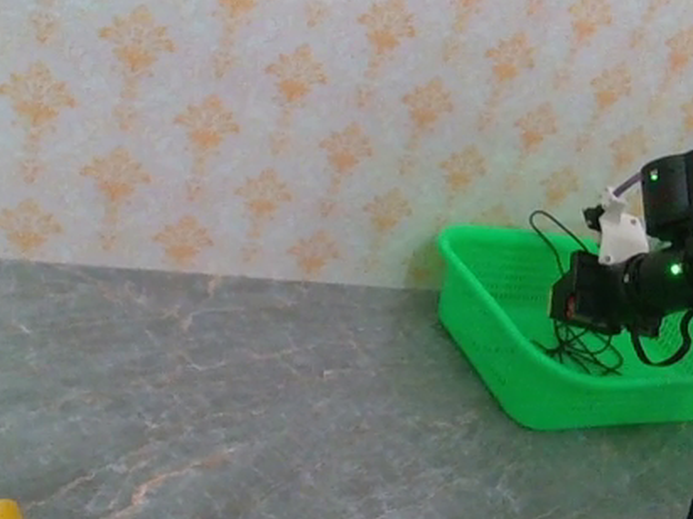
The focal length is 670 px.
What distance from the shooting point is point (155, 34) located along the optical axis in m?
0.56

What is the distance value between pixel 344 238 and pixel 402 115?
14.7 cm

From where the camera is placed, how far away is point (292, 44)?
59.9cm

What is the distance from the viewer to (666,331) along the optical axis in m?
0.84

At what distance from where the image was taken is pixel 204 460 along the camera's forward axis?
0.48 meters

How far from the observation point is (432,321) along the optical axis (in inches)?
29.61

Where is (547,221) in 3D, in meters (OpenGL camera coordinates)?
(0.249, 0.047, -0.824)

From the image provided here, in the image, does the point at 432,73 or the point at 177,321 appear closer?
the point at 177,321

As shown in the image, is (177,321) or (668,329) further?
(668,329)

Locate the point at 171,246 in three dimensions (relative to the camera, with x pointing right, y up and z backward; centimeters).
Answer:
(-17.6, 1.2, -66.5)

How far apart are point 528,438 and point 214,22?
47.0 centimetres

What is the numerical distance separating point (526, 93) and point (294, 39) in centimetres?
26.4

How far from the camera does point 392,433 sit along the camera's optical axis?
571 mm

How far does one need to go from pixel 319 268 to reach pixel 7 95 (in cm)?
34.9

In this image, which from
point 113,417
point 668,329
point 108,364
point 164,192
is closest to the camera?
point 113,417

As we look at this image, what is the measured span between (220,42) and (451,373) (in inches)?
15.19

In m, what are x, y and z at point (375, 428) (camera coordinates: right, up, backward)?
(0.025, -0.147, -0.569)

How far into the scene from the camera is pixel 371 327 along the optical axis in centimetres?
70.4

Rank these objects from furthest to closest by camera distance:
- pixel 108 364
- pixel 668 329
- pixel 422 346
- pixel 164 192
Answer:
pixel 668 329 > pixel 422 346 > pixel 164 192 > pixel 108 364

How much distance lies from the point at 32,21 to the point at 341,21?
0.836 ft

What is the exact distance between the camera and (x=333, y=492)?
495mm

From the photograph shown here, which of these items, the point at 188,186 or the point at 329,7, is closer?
the point at 329,7

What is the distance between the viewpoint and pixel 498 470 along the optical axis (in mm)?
572
